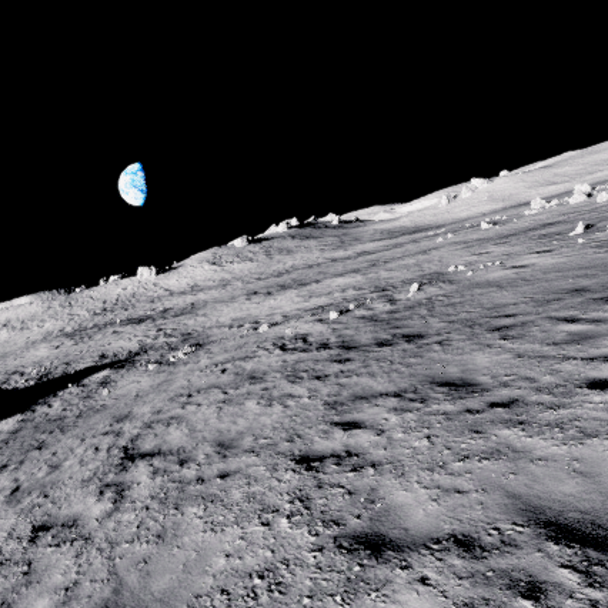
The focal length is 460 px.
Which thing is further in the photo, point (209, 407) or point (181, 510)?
point (209, 407)

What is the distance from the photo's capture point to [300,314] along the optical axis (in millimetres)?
22128

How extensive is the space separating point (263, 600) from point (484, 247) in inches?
1046

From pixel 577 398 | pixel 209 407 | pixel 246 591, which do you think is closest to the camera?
pixel 246 591

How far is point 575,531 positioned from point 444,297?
1236cm

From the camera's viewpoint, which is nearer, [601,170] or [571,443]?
[571,443]

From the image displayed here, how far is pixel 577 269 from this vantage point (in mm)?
13912

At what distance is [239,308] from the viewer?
3310 cm

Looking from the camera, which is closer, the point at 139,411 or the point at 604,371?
the point at 604,371

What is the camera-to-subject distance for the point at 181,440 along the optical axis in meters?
8.95

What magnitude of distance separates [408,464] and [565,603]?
2.48 m

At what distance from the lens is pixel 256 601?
13.1 ft

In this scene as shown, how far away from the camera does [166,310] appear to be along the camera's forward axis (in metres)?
49.9

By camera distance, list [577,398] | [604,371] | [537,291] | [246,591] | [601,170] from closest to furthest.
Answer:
[246,591]
[577,398]
[604,371]
[537,291]
[601,170]

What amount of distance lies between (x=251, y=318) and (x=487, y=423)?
21.3 m

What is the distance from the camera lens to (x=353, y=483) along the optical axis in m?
5.46

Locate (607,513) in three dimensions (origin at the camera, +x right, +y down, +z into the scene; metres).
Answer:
(2.56, 1.77, 3.78)

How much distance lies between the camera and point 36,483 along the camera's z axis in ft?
29.8

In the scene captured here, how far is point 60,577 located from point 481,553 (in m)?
4.71

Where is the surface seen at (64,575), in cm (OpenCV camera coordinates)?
(-277, 316, 533)

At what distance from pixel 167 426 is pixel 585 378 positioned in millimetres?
8192

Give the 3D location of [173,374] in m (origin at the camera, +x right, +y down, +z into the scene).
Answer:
(-4.82, 2.64, 16.99)

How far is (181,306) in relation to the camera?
164 feet
